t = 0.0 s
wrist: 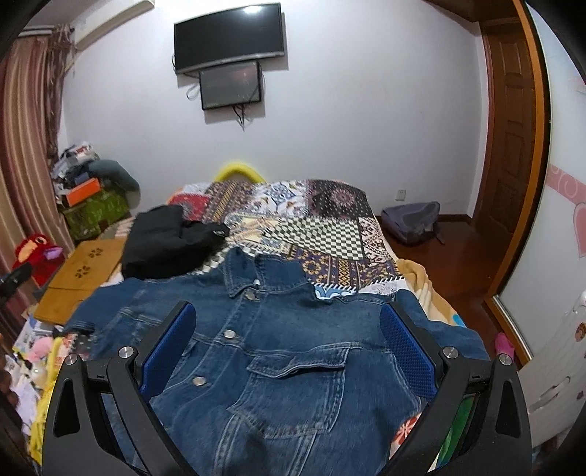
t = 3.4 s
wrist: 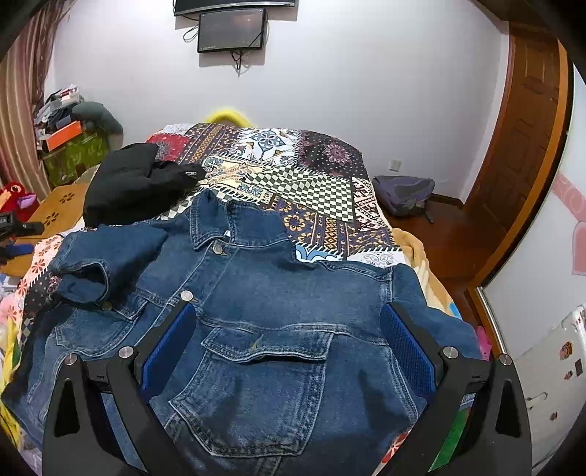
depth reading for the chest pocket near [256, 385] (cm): 16.7
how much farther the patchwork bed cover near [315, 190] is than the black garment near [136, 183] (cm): 22.4
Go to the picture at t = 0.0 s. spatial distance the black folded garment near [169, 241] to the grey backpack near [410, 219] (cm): 145.0
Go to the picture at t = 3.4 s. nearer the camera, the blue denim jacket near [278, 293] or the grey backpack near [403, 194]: blue denim jacket
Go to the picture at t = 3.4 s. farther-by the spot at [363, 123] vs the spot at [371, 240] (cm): 91.2
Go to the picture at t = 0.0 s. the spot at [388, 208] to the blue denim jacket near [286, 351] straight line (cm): 148.7
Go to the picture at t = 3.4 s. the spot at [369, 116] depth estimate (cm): 126.8
